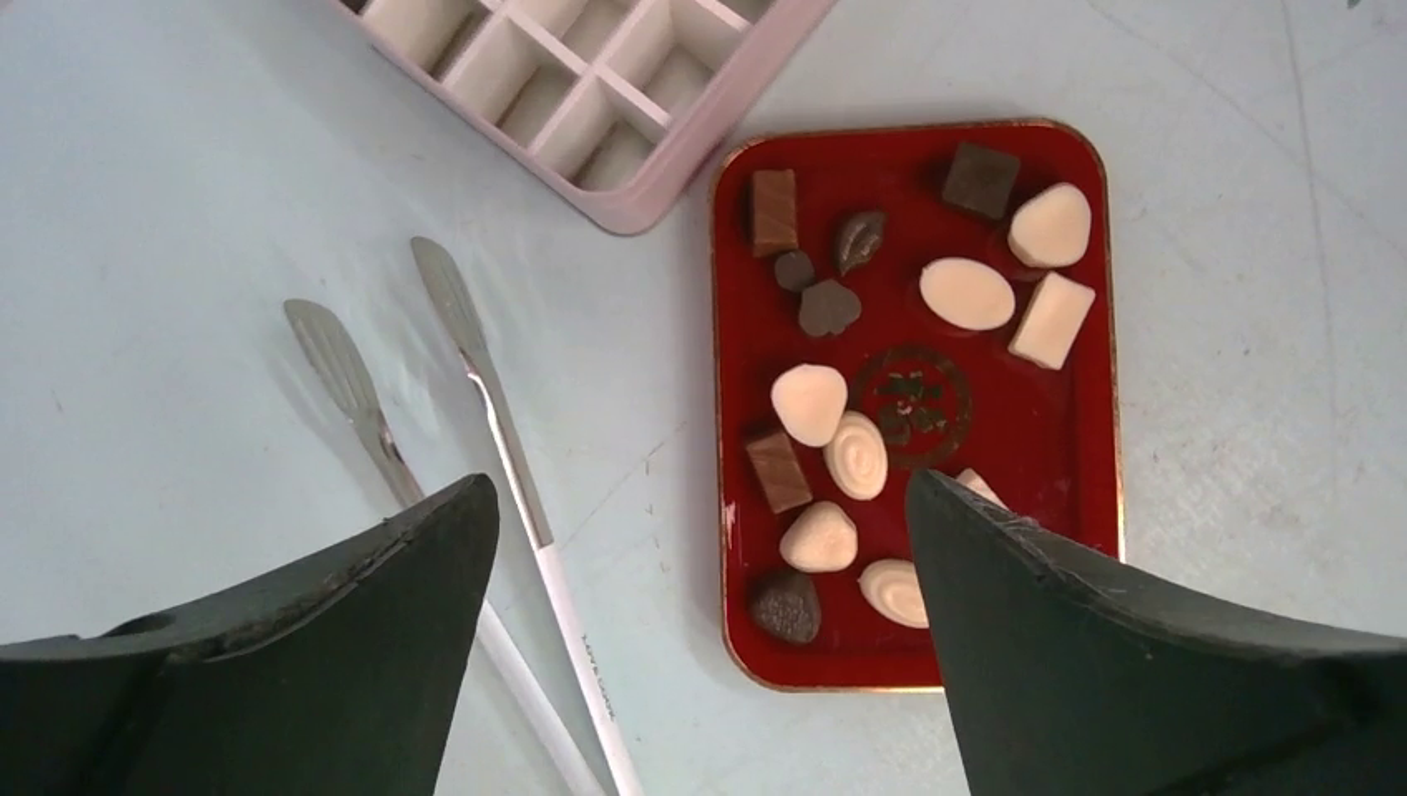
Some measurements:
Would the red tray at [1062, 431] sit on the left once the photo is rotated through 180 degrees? Yes
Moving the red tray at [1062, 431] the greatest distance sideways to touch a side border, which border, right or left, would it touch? Left
